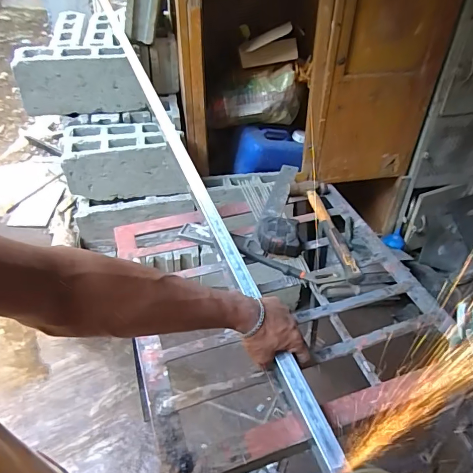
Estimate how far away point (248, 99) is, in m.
1.51
